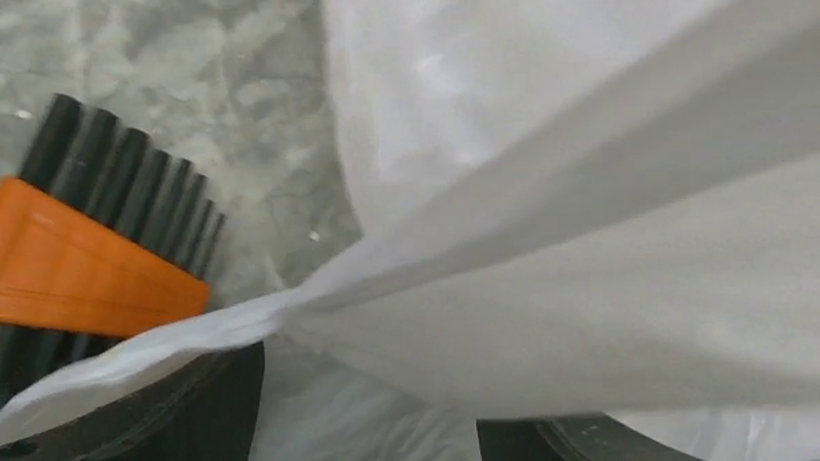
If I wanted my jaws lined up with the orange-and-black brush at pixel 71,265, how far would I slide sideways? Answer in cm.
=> left: 6.4 cm
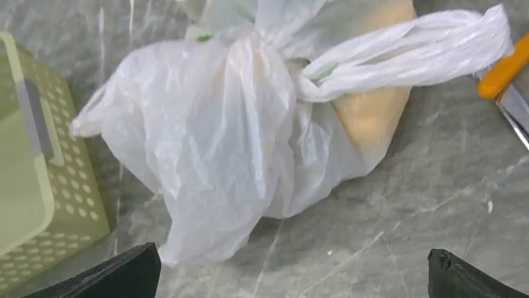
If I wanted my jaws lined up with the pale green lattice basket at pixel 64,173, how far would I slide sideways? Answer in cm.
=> left: 21.1 cm
